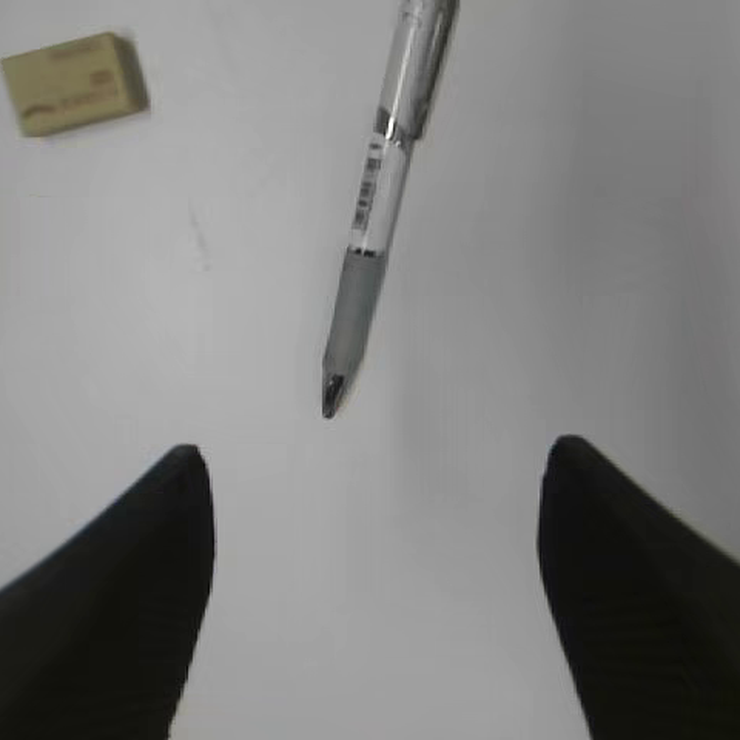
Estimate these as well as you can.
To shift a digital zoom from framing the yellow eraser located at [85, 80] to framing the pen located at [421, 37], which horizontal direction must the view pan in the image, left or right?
right

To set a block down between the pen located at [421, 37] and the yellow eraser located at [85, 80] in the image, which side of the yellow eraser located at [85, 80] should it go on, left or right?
right

